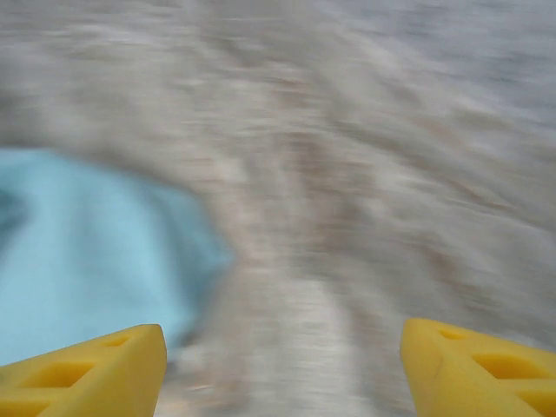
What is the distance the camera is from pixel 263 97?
0.386 meters

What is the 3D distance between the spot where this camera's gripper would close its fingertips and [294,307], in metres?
0.211

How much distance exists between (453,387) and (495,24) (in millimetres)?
420

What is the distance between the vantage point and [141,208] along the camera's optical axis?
27.3 cm

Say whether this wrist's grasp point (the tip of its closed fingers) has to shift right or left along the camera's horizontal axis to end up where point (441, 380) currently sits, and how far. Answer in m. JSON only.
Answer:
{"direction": "right", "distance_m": 0.034}

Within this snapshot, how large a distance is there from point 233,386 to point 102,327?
0.363ft

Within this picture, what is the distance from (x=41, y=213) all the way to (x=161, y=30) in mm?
278

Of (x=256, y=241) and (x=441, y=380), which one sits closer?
(x=441, y=380)

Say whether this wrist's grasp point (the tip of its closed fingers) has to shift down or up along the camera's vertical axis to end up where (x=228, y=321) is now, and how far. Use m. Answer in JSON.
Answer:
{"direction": "down", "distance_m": 0.061}

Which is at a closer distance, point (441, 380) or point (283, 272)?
point (441, 380)

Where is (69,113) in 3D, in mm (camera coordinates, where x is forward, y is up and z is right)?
(365, 104, -228)

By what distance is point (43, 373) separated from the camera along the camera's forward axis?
69 mm

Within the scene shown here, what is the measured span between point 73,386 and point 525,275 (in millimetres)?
375

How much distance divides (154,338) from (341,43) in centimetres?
43.2

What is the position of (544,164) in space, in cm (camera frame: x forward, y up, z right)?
(37.0, 4.9, 29.2)

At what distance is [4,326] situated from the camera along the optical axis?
9.35 inches

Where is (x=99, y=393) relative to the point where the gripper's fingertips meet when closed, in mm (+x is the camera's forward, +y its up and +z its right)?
(-30, 1, -35)

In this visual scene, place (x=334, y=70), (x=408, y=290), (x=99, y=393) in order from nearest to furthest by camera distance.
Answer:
(x=99, y=393)
(x=408, y=290)
(x=334, y=70)

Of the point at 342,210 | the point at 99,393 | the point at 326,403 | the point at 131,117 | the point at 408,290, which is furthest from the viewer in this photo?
the point at 131,117

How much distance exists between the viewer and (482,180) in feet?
1.174

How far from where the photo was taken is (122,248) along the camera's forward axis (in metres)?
0.259

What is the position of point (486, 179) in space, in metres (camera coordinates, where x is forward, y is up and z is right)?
(0.358, 0.031, 0.220)

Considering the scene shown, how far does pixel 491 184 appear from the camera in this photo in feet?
1.169

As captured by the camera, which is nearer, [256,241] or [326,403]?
[326,403]

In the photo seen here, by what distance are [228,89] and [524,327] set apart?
38.0 centimetres

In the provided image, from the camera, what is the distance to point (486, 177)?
0.359 metres

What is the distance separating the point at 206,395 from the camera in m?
0.267
